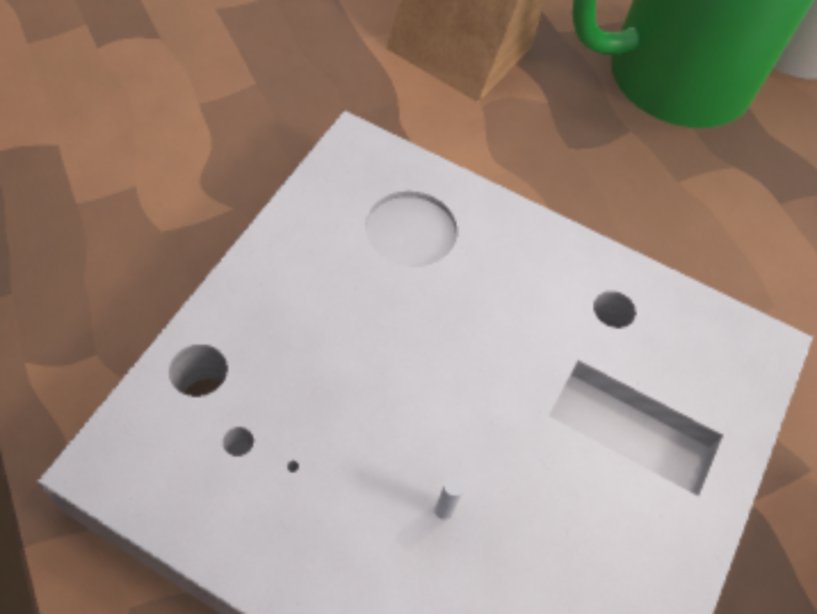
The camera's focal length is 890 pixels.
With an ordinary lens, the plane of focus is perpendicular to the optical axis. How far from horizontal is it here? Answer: 31°.
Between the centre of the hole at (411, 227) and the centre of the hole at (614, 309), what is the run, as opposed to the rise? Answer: 3in.
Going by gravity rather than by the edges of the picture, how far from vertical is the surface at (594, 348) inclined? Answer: 90°.
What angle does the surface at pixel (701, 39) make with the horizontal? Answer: 90°.
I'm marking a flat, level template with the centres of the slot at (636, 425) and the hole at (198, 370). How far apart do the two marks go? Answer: 6in.
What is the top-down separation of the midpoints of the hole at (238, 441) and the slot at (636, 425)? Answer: 5in.
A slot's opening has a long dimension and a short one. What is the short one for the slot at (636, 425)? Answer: 1in.
